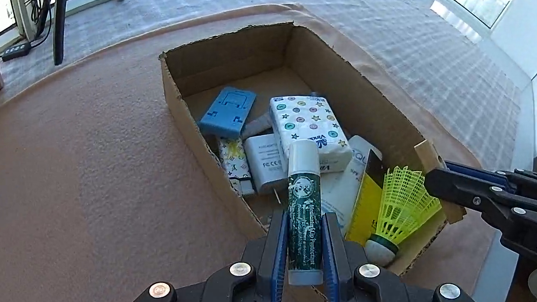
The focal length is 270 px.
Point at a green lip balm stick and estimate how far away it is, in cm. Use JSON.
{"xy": [304, 217], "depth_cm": 11.3}
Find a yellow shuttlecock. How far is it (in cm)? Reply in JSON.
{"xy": [402, 208], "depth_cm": 19.7}
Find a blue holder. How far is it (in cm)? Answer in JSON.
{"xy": [227, 111], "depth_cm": 23.7}
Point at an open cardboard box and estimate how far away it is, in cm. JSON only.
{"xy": [182, 109], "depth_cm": 18.6}
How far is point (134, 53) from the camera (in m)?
0.278
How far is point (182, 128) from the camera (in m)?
0.220
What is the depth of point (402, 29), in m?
0.570
